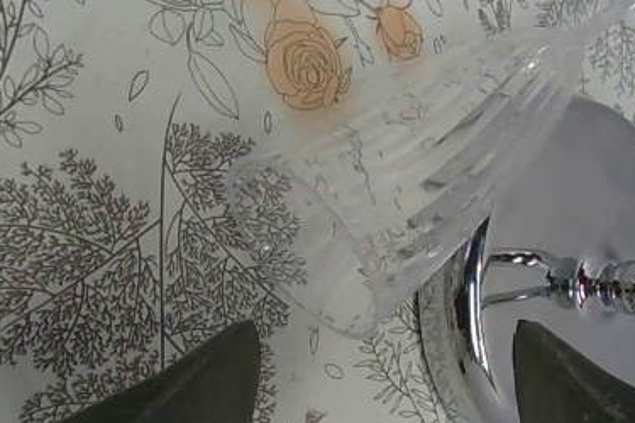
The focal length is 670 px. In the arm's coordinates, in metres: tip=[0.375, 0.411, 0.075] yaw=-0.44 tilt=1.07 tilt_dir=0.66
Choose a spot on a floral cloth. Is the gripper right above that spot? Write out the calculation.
Floral cloth: pixel (90, 19)
Going straight down, the gripper lands at: (265, 321)
Offset right in the image ~ -0.049 m
Offset up in the image ~ 0.076 m
Image right, in the arm's axes = (cos(yaw), sin(yaw)) = (cos(-0.44), sin(-0.44)) = (0.905, -0.426)
Image up, in the arm's axes = (-sin(yaw), cos(yaw)) = (0.426, 0.905)
Move = offset right * image right + offset up * image up = -0.049 * (0.905, -0.426) + 0.076 * (0.426, 0.905) = (-0.012, 0.090) m
New position = tip + move = (0.375, 0.411) + (-0.012, 0.090) = (0.363, 0.501) m
Distance to move = sqrt((-0.012)**2 + 0.090**2) = 0.091 m
Lined up (within 0.02 m)? 0.091 >= 0.02, so no
